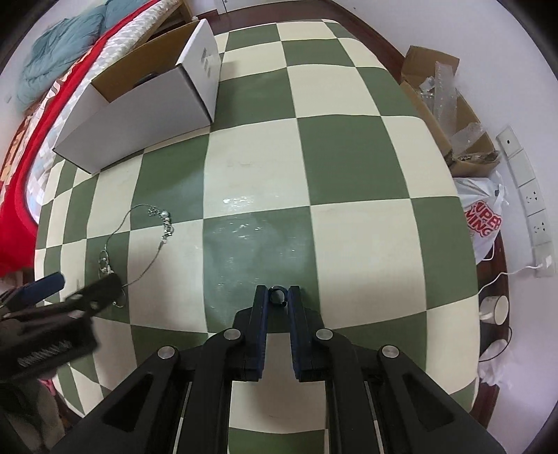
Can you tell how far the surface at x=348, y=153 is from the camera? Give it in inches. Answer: The camera is 5.7 in from the surface at x=348, y=153.
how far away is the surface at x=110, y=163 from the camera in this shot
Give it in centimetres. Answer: I'd estimate 17.6 cm.
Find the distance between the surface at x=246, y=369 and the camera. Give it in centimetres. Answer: Close to 6.2 cm.
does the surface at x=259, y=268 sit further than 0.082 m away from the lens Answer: yes
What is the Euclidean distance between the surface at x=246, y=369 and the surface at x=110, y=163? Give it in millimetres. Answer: Roughly 246 mm.
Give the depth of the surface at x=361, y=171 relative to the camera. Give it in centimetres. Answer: Depth: 14.1 cm.
